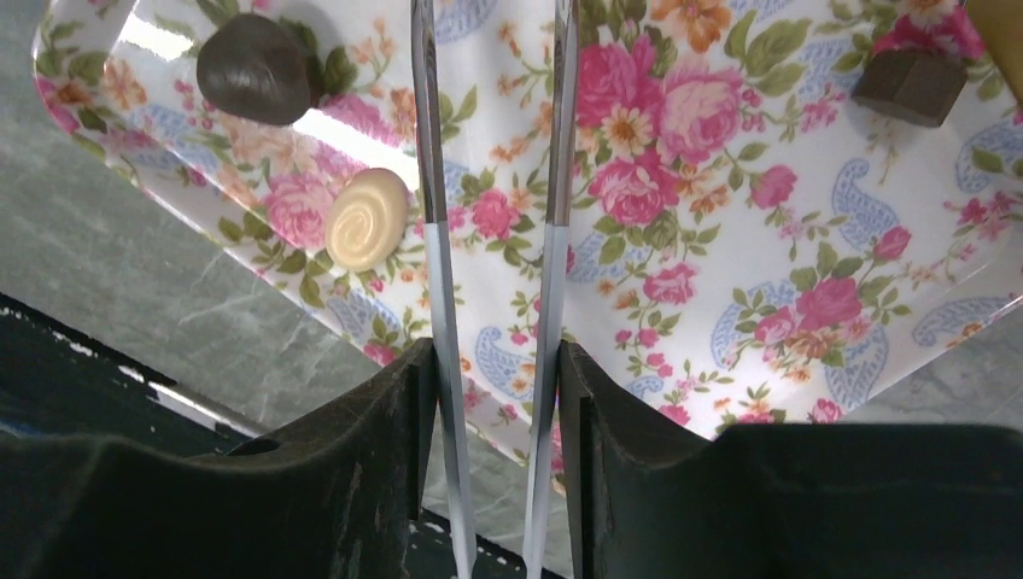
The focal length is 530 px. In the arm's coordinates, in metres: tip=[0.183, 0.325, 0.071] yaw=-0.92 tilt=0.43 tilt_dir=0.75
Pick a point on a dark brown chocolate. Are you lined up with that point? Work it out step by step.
Dark brown chocolate: at (911, 83)
Where the gripper would land: (513, 272)
Error right in the picture ~ 0.118 m
Error up in the picture ~ 0.070 m
Picture right, in the arm's axes = (cos(yaw), sin(yaw)) = (cos(-0.92), sin(-0.92)) = (0.606, -0.796)
Picture up, in the arm's axes = (-sin(yaw), cos(yaw)) = (0.796, 0.606)
Move = error right * picture right + error up * picture up = 0.118 * (0.606, -0.796) + 0.070 * (0.796, 0.606) = (0.127, -0.052) m
Target = tip + move = (0.183, 0.325) + (0.127, -0.052) = (0.310, 0.273) m
Length of the move = sqrt(0.127**2 + (-0.052)**2) = 0.137 m
Lined up (within 0.02 m)? 0.137 >= 0.02, so no
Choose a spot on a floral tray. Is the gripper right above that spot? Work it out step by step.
Floral tray: at (798, 240)
Where the gripper would land: (513, 272)
Error right in the picture ~ 0.105 m
Error up in the picture ~ 0.013 m
Picture right, in the arm's axes = (cos(yaw), sin(yaw)) = (cos(-0.92), sin(-0.92)) = (0.606, -0.796)
Picture up, in the arm's axes = (-sin(yaw), cos(yaw)) = (0.796, 0.606)
Move = error right * picture right + error up * picture up = 0.105 * (0.606, -0.796) + 0.013 * (0.796, 0.606) = (0.074, -0.076) m
Target = tip + move = (0.183, 0.325) + (0.074, -0.076) = (0.257, 0.249) m
Length of the move = sqrt(0.074**2 + (-0.076)**2) = 0.106 m
Lined up (within 0.02 m)? 0.106 >= 0.02, so no
